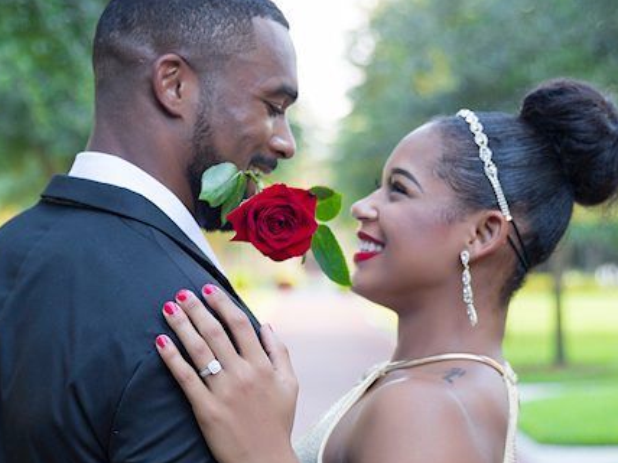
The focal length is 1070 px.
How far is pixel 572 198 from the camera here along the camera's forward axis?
3004 millimetres

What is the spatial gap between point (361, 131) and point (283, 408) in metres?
25.0

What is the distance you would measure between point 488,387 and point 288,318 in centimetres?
3046

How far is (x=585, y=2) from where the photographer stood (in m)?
10.7

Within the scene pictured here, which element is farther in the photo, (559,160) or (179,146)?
(559,160)

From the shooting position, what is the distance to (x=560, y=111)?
115 inches

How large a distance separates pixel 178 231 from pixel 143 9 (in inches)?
18.8

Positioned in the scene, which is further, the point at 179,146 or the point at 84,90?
the point at 84,90

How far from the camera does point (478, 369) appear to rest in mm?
2699

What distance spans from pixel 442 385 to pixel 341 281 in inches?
13.6

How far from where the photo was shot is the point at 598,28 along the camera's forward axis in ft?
33.7

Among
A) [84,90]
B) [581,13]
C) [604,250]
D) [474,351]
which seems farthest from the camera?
[604,250]

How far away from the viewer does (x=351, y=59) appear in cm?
3475

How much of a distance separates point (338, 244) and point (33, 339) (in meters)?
0.84

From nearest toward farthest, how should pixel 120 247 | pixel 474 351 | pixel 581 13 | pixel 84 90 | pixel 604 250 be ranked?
pixel 120 247 < pixel 474 351 < pixel 84 90 < pixel 581 13 < pixel 604 250

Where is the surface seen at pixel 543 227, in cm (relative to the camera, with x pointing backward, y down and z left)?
(-289, -1, -63)

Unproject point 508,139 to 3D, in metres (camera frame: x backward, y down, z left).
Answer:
(-2.92, -0.25, -0.54)

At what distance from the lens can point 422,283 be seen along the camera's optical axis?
281 centimetres

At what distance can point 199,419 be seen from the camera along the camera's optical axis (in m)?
1.77

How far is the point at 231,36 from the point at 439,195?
3.05ft

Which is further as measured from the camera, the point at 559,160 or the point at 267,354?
the point at 559,160

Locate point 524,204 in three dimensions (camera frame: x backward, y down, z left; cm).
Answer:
(-285, -7, -57)

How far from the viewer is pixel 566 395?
585 inches
